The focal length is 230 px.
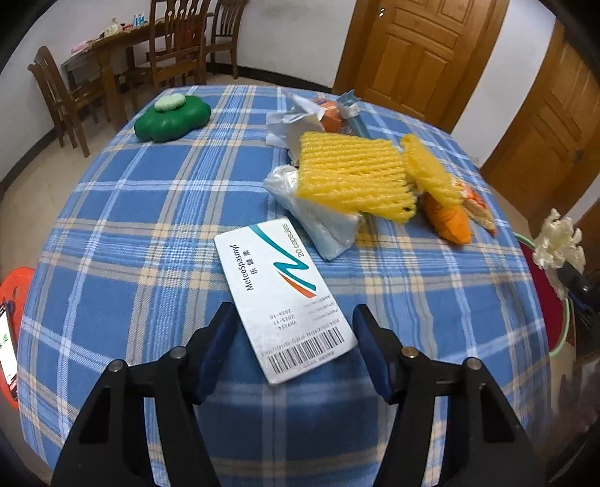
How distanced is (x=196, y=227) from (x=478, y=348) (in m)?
0.241

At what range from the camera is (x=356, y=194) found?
0.129m

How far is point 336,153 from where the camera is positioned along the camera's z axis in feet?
0.493

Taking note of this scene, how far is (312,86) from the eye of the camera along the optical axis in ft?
5.258

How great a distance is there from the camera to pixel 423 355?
7.1 cm

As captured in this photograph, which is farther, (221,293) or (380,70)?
(380,70)

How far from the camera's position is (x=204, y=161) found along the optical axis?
0.194 metres

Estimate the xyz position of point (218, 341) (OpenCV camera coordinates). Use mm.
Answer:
(-33, 39, 87)

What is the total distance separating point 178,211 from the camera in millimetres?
160

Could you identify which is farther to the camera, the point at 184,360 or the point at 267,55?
the point at 267,55

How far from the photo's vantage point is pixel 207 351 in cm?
7.7

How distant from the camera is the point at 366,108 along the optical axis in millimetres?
324

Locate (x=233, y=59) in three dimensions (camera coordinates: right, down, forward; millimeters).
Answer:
(-592, -1747, 1543)

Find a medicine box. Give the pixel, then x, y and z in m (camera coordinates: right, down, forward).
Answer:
(284, 292), at (-0.006, 0.023, 0.117)

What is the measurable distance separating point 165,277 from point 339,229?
116 millimetres

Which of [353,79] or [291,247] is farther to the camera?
[353,79]

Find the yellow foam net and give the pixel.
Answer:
[348, 172]

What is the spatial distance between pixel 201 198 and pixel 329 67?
189.7 centimetres

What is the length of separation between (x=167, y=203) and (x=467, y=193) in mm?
301
